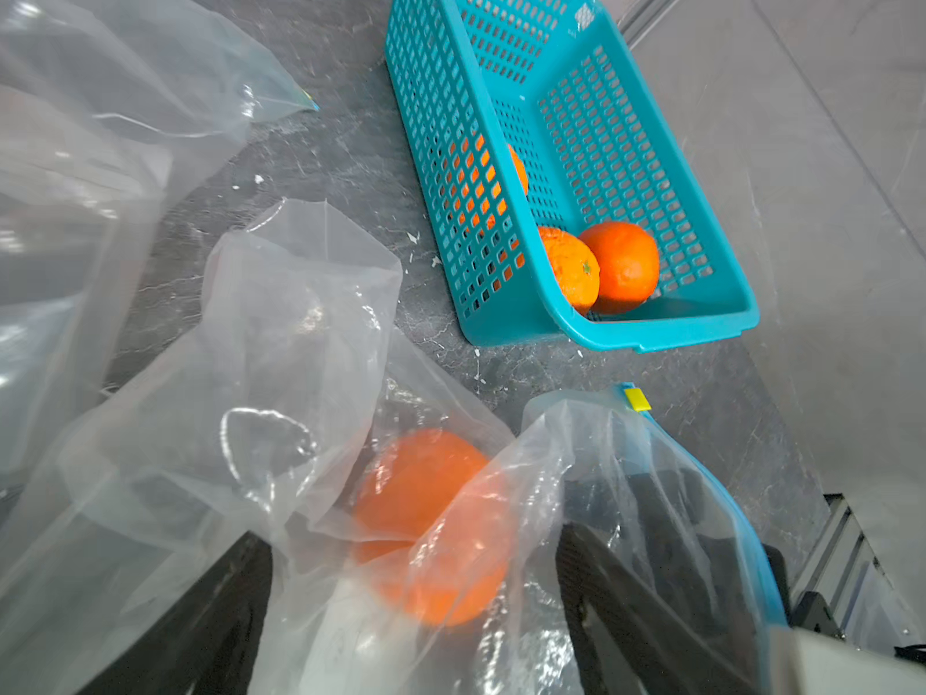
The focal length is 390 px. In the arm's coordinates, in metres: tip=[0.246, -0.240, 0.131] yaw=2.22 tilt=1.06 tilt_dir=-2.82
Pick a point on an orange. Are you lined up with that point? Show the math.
Orange: at (624, 248)
Spot straight below the gripper: (293, 557)
Offset right in the picture ≈ 0.216 m
Offset up in the picture ≈ 0.207 m
Picture right, in the arm's axes = (cos(yaw), sin(yaw)) = (cos(2.22), sin(2.22)) = (-0.605, 0.797)
Picture up, in the arm's axes = (-sin(yaw), cos(yaw)) = (-0.797, -0.605)
Move = offset right · picture right + offset up · picture up = 0.216 · (-0.605, 0.797) + 0.207 · (-0.797, -0.605) = (-0.296, 0.047) m
New position = tip + move = (0.246, -0.240) + (-0.296, 0.047) = (-0.050, -0.193) m
Length of the move = √((-0.296)² + 0.047²) = 0.300 m
Lined up (within 0.02 m)? 0.300 ≥ 0.02, so no
